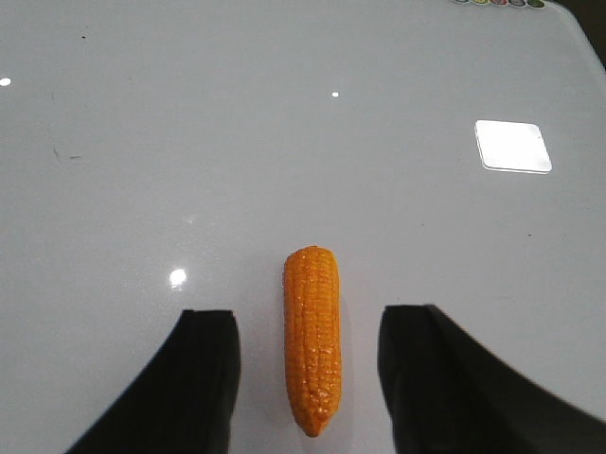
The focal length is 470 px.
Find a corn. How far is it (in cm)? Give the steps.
Position in the image: (312, 319)
Endpoints: (310, 246), (314, 436)
Size in pixels = √((314 − 310)² + (436 − 246)²) = 190 px
True size ≈ 13.5 cm
Depth = focal length × true size ÷ size in pixels = 470 × 13.5 ÷ 190 = 33.4 cm
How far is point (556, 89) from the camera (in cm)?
57.9
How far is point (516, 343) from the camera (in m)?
0.369
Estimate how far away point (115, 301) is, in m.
0.376
